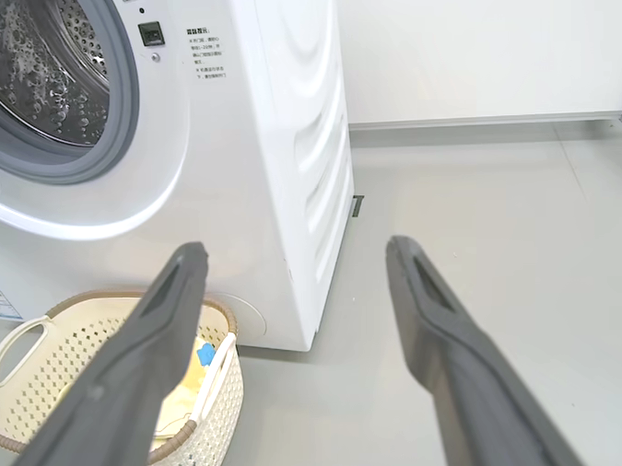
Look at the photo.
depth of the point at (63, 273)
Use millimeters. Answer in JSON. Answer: {"result_mm": 671}
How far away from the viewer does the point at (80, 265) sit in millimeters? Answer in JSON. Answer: {"result_mm": 650}
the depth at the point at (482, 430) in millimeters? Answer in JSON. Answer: {"result_mm": 73}
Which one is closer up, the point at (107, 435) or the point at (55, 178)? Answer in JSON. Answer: {"result": "point at (107, 435)"}
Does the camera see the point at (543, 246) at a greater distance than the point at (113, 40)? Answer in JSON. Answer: {"result": true}
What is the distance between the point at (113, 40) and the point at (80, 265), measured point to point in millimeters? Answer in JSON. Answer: {"result_mm": 349}
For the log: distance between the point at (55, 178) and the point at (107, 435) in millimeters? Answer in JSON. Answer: {"result_mm": 595}
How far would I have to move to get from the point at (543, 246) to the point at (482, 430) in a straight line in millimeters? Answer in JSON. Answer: {"result_mm": 829}
